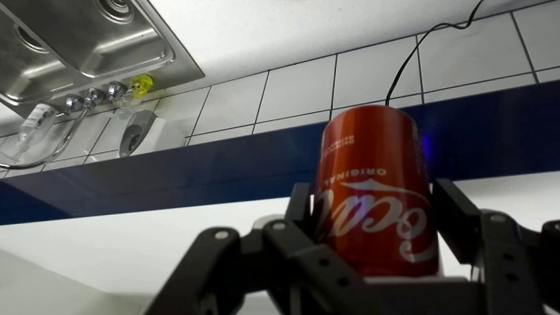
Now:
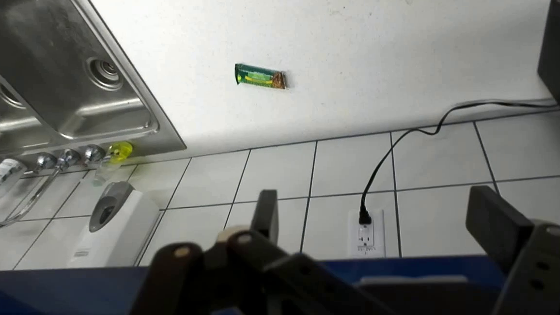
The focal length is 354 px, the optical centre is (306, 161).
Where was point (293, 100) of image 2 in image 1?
[308, 8]
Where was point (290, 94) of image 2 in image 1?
[304, 1]
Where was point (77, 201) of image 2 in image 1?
[108, 138]
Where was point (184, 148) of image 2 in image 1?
[203, 76]
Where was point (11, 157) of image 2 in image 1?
[42, 102]
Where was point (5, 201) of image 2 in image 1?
[45, 145]
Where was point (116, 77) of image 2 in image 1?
[126, 9]
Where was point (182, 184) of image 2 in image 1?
[204, 112]
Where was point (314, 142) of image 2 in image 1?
[334, 55]
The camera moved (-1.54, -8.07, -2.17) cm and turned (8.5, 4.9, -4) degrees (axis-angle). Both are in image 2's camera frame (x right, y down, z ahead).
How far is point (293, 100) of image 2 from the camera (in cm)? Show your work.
Match in image 1: (308, 8)
Lens distortion: small
Without the rotation = (308, 8) rotated by (-8.5, -4.9, 4) degrees = (287, 66)
Shift in y = 66 - 100 = -34 px
Pixels from centre = 66 - 161 = -95 px
Depth = (focal length * move down - pixels from centre * move ahead) / shift = (354 * (-8.07) - (-95) * (-2.17)) / (-34) = (-2856.78 - 206.15) / (-34) = -3062.93 / (-34) = 90.1 cm
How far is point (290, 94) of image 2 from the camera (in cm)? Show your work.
Match in image 1: (304, 1)
Lens distortion: small
Without the rotation = (304, 1) rotated by (-8.5, -4.9, 4) degrees = (283, 60)
Shift in y = 60 - 94 = -34 px
Pixels from centre = 60 - 161 = -101 px
Depth = (focal length * move down - pixels from centre * move ahead) / shift = (354 * (-8.07) - (-101) * (-2.17)) / (-34) = (-2856.78 - 219.17) / (-34) = -3075.95 / (-34) = 90.5 cm
